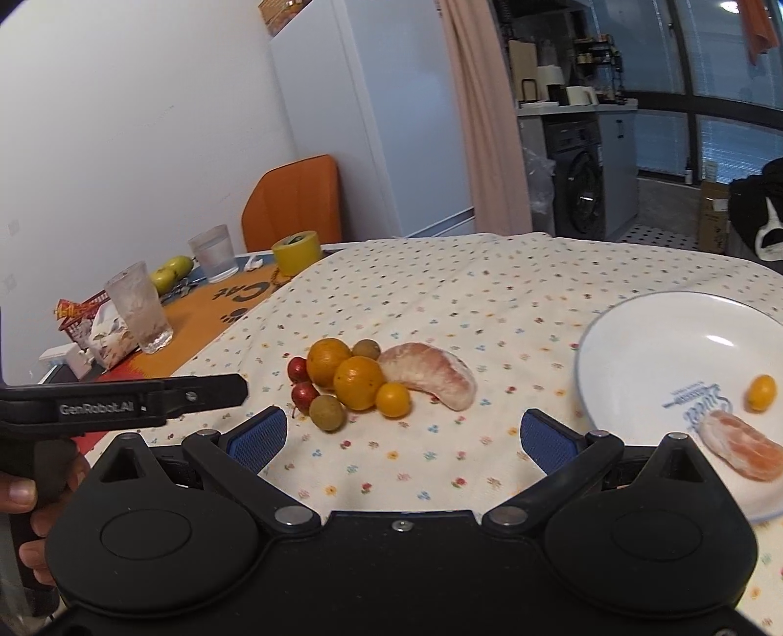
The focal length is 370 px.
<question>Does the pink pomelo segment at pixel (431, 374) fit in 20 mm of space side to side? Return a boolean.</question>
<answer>false</answer>
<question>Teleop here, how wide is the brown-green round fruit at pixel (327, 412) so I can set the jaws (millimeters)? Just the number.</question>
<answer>29</answer>
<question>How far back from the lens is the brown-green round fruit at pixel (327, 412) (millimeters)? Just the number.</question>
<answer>252</answer>
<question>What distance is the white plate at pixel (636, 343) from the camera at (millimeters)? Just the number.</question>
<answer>235</answer>
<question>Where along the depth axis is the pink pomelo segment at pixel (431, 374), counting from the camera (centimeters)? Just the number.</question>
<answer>27.0</answer>
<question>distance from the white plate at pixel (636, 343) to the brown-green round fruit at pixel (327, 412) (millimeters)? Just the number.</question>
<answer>236</answer>
